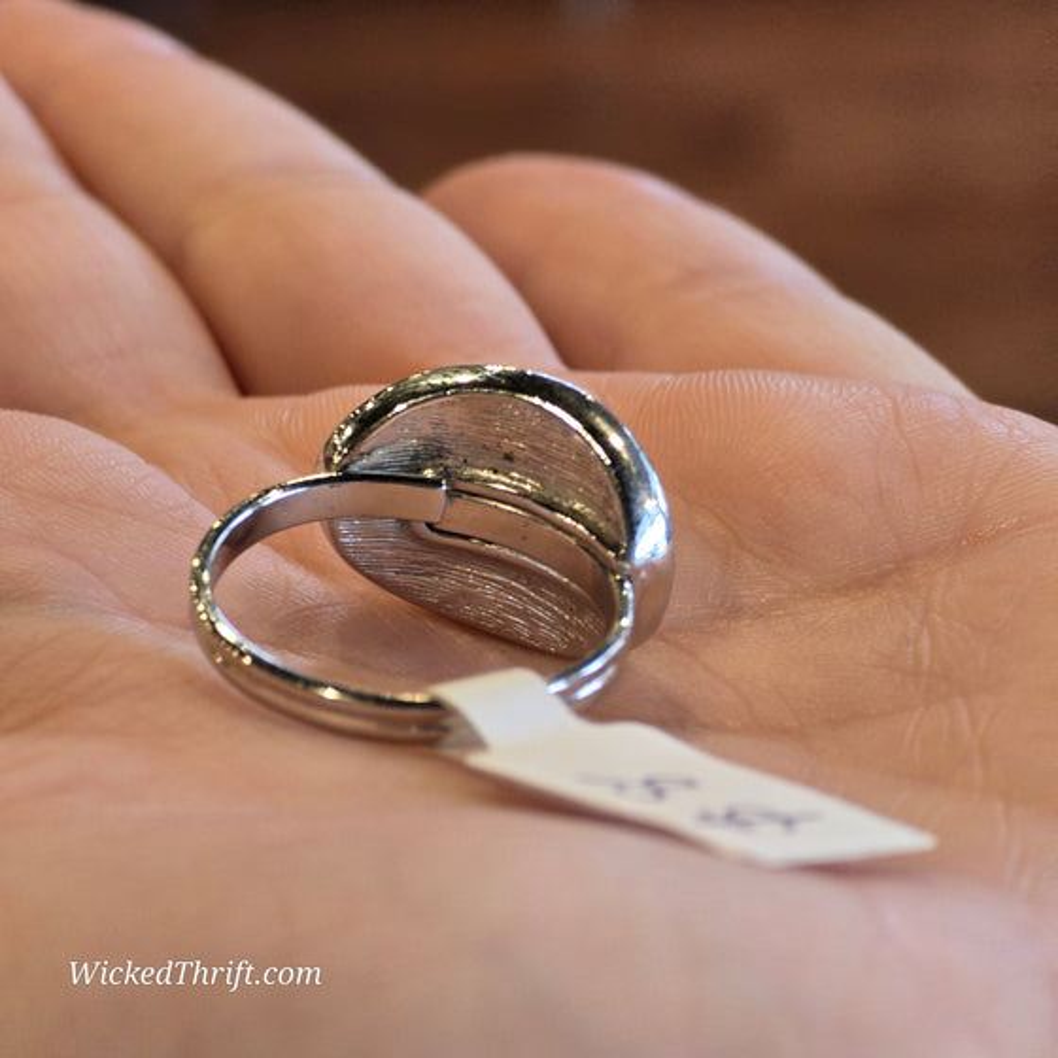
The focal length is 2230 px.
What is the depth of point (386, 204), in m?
0.147
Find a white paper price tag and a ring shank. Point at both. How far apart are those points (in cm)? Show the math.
White paper price tag: pixel (664, 779), depth ≈ 8.8 cm
Ring shank: pixel (414, 509), depth ≈ 10.9 cm
Offset in the image plane ≈ 1.5 cm
Depth offset = 10.9 - 8.8 = 2.1 cm
Total distance = √(offset in the image plane² + depth offset²) = √(1.5² + 2.1²) = 2.6 cm
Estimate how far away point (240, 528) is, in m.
0.105
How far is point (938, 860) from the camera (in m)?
0.090
